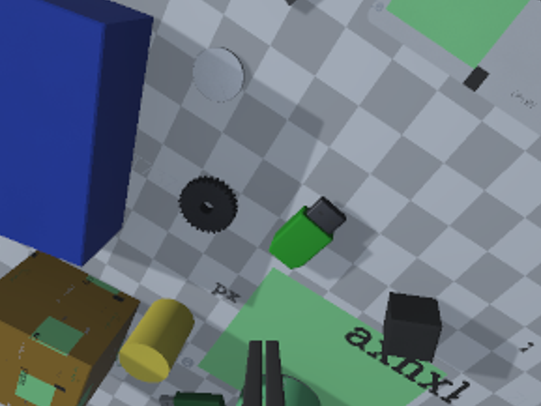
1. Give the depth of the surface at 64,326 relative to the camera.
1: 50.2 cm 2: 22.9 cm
2
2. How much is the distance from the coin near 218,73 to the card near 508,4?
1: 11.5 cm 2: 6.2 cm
1
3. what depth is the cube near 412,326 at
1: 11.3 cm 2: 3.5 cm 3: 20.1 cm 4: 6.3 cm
3
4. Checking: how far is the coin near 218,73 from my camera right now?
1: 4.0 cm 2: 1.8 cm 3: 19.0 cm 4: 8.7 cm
3
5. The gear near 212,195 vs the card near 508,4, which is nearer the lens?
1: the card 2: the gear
1
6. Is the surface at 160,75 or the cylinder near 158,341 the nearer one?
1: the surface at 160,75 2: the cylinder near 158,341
1
